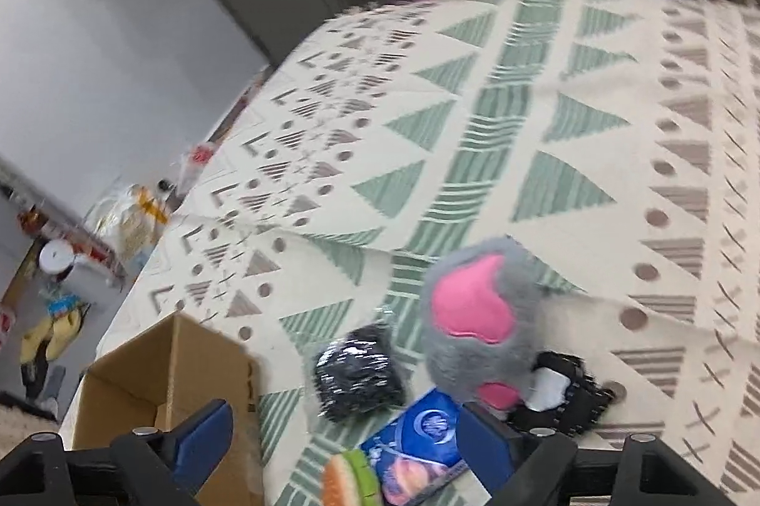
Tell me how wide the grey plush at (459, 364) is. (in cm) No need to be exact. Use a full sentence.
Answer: A grasp on the grey plush at (459, 364) requires a jaw opening of about 6 cm.
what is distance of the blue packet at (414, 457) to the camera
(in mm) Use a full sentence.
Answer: From the viewpoint of this photo, the blue packet at (414, 457) is 264 mm away.
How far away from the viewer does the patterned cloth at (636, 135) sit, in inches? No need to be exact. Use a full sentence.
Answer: The patterned cloth at (636, 135) appears at a camera distance of 12 in.
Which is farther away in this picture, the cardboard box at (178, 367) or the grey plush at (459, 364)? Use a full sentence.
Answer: Checking the cardboard box at (178, 367) against the grey plush at (459, 364), the farther from the camera turns out to be the cardboard box.
